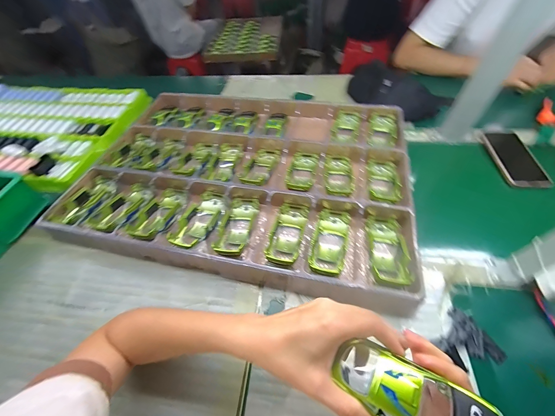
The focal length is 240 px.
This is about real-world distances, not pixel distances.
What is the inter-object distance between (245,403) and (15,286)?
44.7 centimetres

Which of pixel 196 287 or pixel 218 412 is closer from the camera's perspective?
pixel 218 412

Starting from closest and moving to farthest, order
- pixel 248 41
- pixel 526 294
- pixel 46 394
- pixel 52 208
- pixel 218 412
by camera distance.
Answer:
pixel 46 394 → pixel 218 412 → pixel 526 294 → pixel 52 208 → pixel 248 41

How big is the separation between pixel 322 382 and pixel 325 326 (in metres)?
0.040

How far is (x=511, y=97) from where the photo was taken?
2.159 feet

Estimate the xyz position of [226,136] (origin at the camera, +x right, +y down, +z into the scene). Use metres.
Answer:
(-0.109, -0.152, 0.508)

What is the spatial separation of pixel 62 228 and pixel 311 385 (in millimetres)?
476

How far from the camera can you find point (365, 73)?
63.7 cm

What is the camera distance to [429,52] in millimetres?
722

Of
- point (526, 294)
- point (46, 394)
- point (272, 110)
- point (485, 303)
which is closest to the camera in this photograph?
point (46, 394)

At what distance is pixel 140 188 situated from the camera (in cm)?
51.4

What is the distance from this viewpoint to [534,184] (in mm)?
455

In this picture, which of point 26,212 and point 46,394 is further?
point 26,212

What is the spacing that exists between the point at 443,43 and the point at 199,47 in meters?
1.664

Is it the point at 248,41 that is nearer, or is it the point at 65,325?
the point at 65,325

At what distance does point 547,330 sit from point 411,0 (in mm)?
1822

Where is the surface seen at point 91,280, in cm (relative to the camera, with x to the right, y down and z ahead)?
(-31.7, 12.3, 40.5)

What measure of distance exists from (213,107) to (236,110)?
0.074 m

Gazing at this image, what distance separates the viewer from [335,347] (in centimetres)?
19.2

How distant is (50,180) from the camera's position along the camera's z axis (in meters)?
0.542

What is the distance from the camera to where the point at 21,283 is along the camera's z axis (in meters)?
0.412

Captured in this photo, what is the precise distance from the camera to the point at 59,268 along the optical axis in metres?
0.425

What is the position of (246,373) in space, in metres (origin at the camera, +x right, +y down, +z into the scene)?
(-0.041, 0.218, 0.313)
